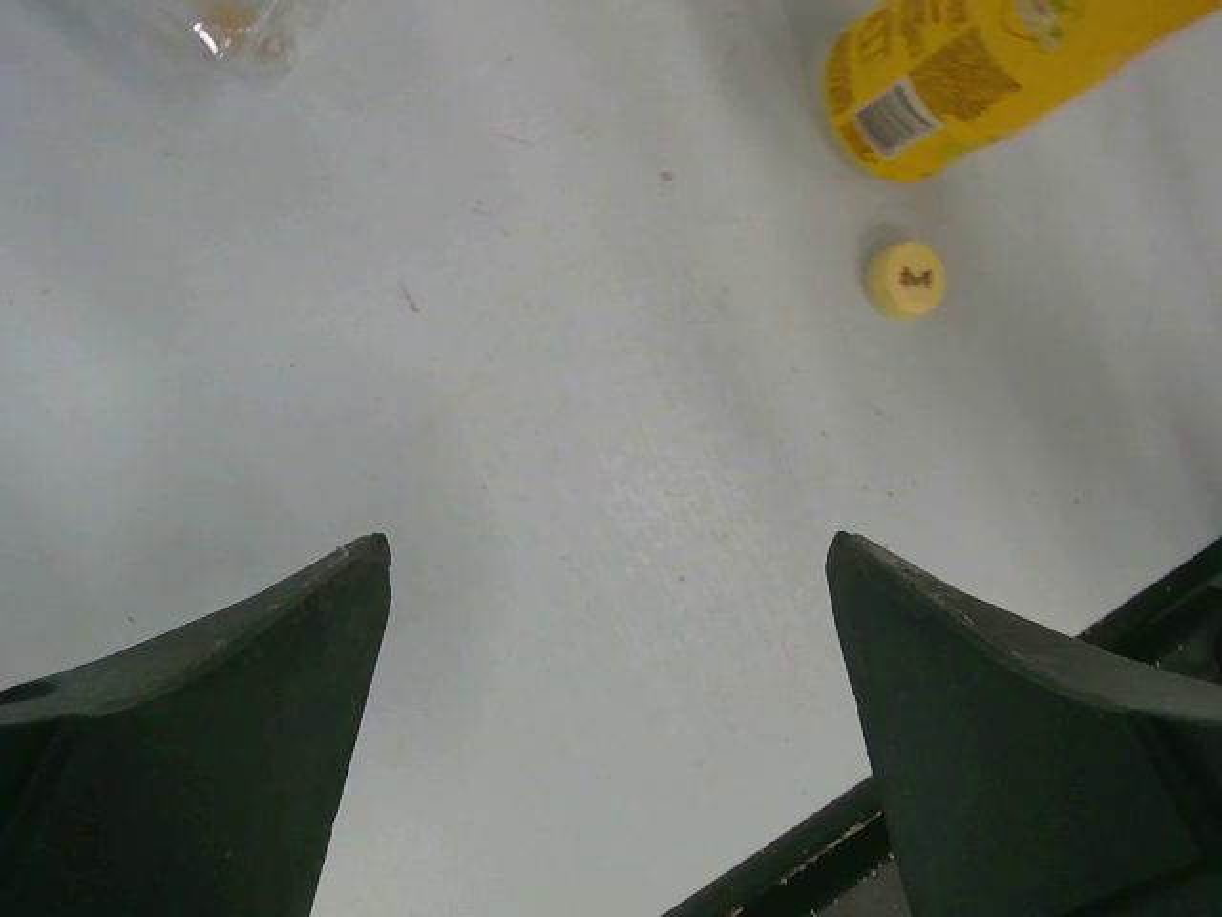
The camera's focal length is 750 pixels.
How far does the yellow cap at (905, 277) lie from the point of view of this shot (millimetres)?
298
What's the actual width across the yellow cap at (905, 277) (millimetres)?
33
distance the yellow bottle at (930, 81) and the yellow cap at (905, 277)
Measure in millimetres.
75
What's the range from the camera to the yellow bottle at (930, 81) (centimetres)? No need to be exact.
25
